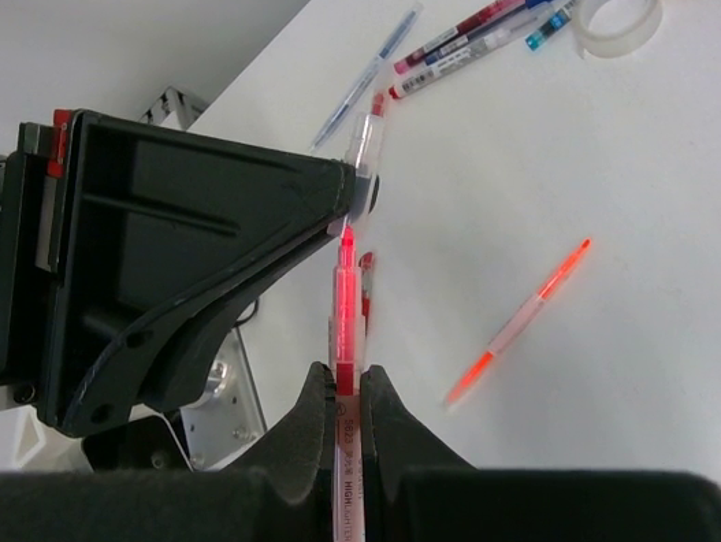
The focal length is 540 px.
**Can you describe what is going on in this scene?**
A dark gripper is holding a pinkish-red highlighter over a white table, and another black robot gripper reaches in from the left near the highlighter's tip. An orange pen lies on its own to the right, while several more pens and a roll of clear or whitish tape are near the top. Metal robot hardware can be seen beyond the table edge on the left.

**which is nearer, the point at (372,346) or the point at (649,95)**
The point at (649,95).

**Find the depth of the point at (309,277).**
About 46.2 cm.

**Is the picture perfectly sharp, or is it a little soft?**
It is a little soft, though the main objects are still easy to make out.

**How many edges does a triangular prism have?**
Nine edges

